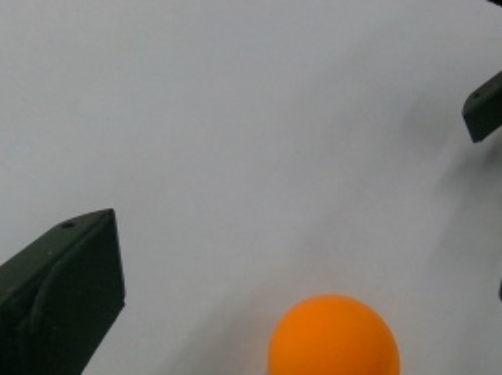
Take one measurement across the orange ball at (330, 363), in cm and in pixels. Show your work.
Physical span ≈ 3.8 cm
Edge pixels: (268, 363), (400, 363)
Span in the image = 400 - 268 = 132 px
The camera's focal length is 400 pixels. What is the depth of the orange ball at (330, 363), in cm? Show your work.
Depth = focal length * physical span / span in the image = 400 * 3.8 / 132 = 11.5 cm
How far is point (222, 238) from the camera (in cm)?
16.8
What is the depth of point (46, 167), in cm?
17.6
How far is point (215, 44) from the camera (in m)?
0.25
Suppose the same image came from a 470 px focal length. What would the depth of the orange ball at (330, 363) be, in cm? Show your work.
Depth = focal length * physical span / span in the image = 470 * 3.8 / 132 = 13.5 cm
